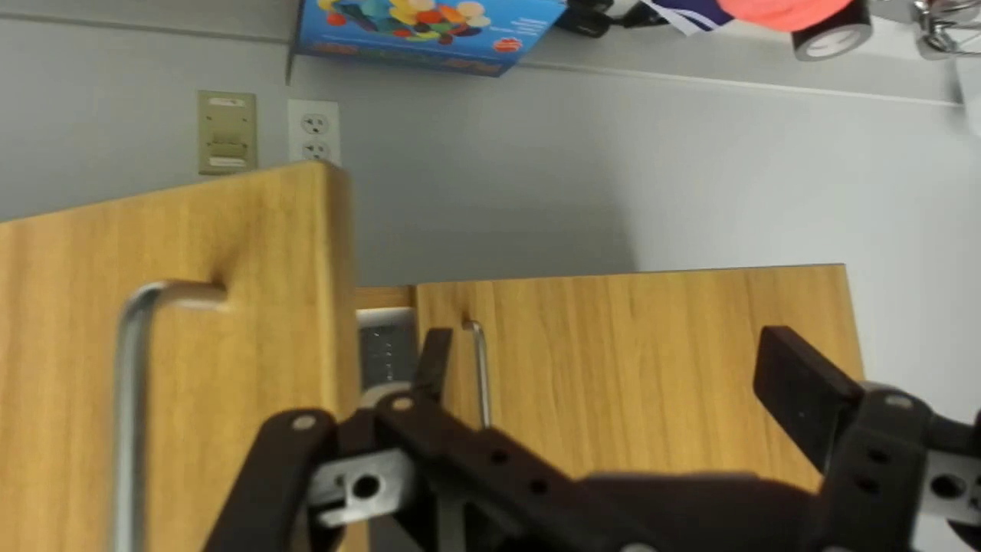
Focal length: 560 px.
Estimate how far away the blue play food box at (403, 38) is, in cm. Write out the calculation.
Actual size ≈ 29.8 cm
Edges: (296, 38), (538, 38)
Size in the image = 538 − 296 = 242 px
Distance = focal length × actual size / size in the image = 560 × 29.8 / 242 = 69.0 cm
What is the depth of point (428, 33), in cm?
68.8
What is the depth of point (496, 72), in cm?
82.1
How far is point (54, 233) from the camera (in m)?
0.189
